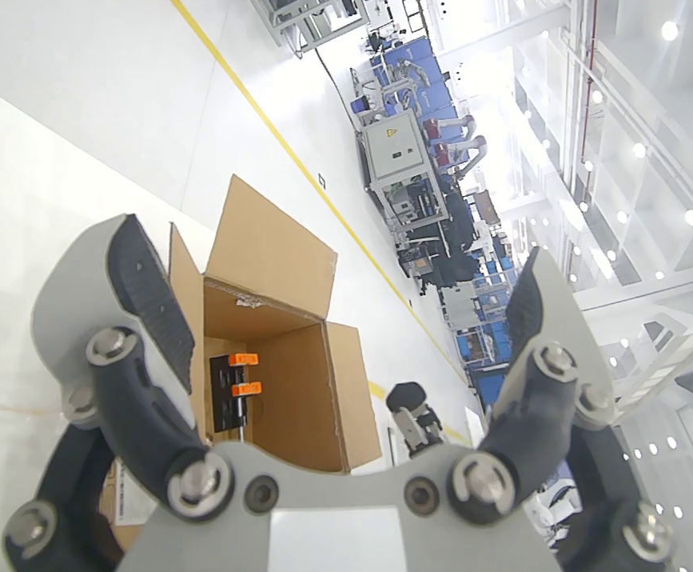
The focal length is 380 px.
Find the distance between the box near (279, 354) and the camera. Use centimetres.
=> Around 66.5 centimetres
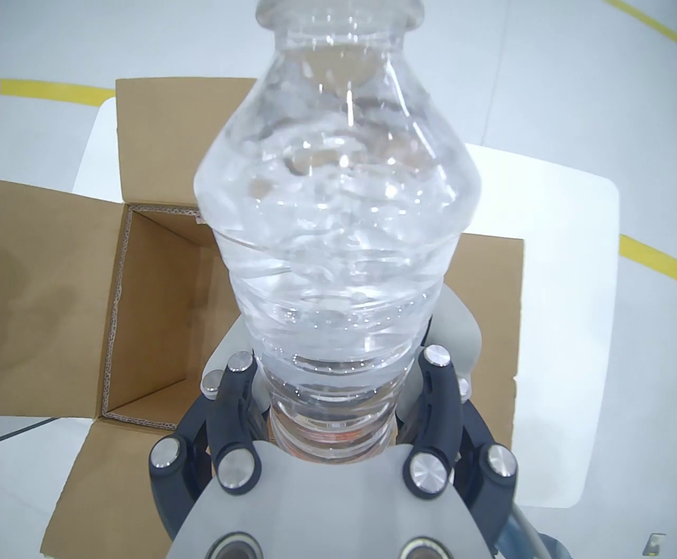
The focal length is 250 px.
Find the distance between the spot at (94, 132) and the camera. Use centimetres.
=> Around 45.6 centimetres
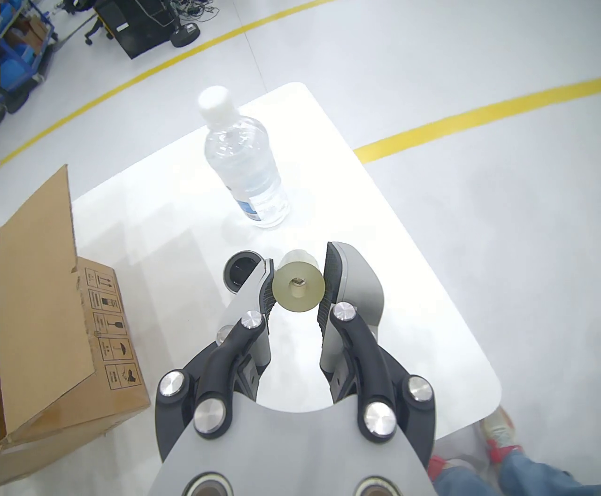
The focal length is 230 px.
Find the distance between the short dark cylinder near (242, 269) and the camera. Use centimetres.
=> Around 26.7 centimetres
